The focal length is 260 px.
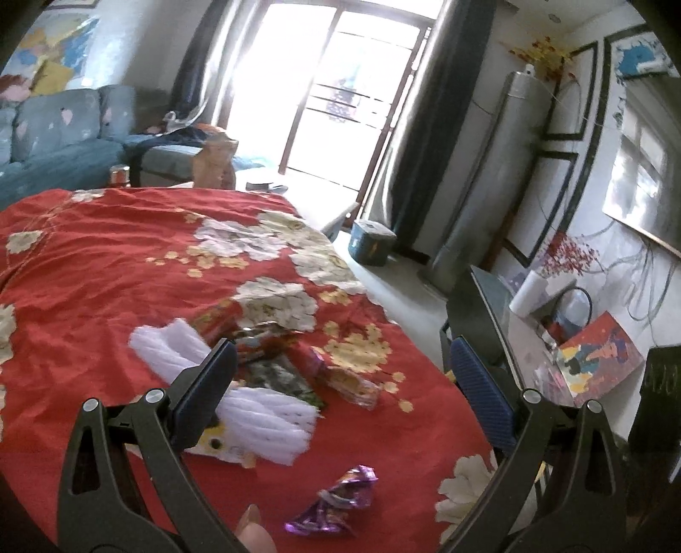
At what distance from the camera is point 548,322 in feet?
2.887

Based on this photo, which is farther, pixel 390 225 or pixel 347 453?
pixel 390 225

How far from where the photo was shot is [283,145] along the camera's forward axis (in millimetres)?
2237

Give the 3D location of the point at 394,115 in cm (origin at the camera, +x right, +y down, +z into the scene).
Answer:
(45.7, -131.8, 191.1)

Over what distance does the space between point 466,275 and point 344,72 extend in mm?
2020

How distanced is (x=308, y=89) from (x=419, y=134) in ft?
3.688

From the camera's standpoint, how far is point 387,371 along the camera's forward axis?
11.25 inches

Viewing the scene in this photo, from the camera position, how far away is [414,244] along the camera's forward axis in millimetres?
2135

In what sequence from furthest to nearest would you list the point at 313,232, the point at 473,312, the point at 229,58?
the point at 229,58, the point at 473,312, the point at 313,232

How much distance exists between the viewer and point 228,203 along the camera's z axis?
55.3 centimetres

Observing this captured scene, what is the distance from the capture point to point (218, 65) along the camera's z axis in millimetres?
1737

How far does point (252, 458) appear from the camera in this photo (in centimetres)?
15.4

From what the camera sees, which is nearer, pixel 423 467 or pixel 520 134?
pixel 423 467

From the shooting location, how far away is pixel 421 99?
1.519 m

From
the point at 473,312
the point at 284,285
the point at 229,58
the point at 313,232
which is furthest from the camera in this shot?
the point at 229,58

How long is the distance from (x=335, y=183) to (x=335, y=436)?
2.355 metres

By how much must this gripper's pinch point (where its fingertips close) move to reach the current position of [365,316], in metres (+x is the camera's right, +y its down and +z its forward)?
(0.034, 0.027, 0.223)

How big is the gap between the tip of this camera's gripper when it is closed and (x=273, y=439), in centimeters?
8.3

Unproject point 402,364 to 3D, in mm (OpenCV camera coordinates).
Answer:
(76, 114, 302)

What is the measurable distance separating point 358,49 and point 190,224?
2369 mm

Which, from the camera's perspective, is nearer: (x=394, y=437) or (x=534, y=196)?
(x=394, y=437)

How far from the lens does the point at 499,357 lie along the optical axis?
71.8 cm

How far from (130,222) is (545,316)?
147.7cm

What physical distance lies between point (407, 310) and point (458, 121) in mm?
1449

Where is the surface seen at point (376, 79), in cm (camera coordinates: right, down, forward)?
(32.2, -168.9, 185.2)

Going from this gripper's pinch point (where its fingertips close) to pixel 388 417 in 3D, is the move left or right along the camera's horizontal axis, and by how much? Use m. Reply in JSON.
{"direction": "right", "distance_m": 0.049}

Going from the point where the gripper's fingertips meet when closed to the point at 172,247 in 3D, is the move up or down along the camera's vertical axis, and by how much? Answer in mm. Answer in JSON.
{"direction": "up", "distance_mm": 71}
